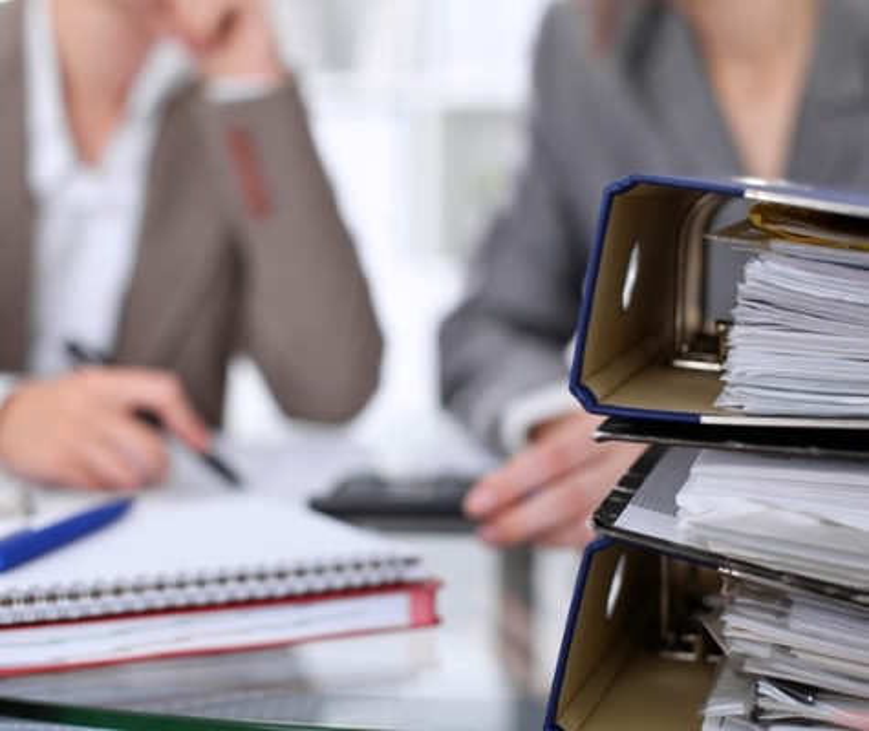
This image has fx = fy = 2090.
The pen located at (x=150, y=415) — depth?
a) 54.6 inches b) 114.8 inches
a
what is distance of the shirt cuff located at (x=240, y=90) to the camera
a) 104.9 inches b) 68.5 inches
b
